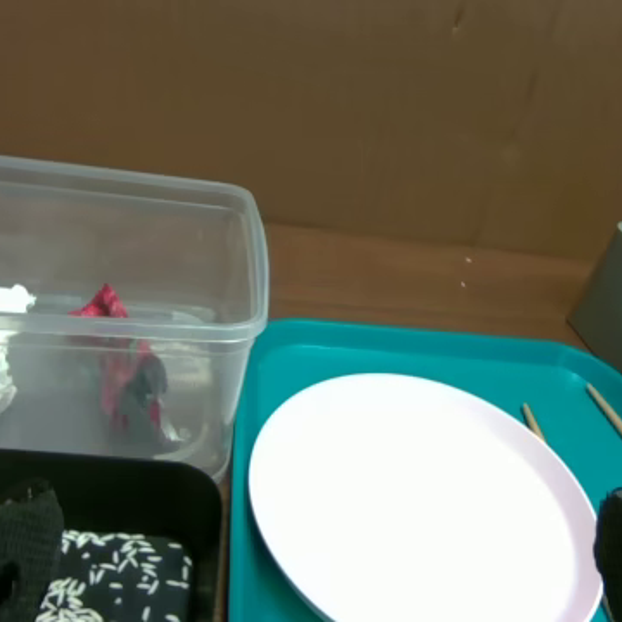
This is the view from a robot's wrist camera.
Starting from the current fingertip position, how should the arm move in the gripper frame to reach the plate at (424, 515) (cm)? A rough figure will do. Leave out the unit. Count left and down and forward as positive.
[-5, 16, 15]
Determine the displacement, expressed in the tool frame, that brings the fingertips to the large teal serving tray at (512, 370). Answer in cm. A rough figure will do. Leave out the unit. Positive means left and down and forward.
[-14, 17, 31]
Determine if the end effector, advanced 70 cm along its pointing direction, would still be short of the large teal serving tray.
No.
